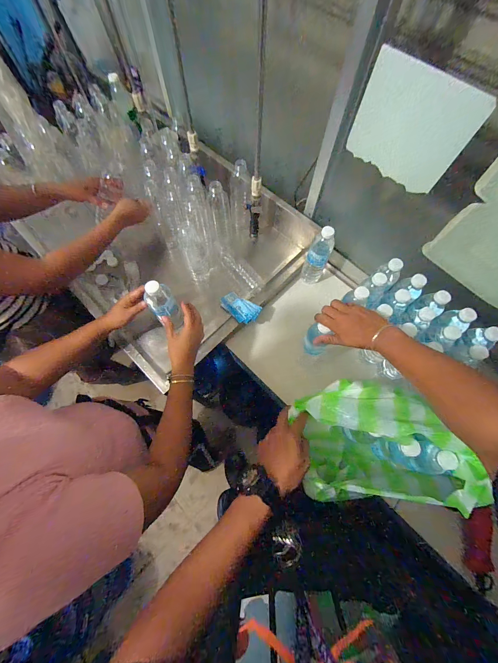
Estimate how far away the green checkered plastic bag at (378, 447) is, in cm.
48.9
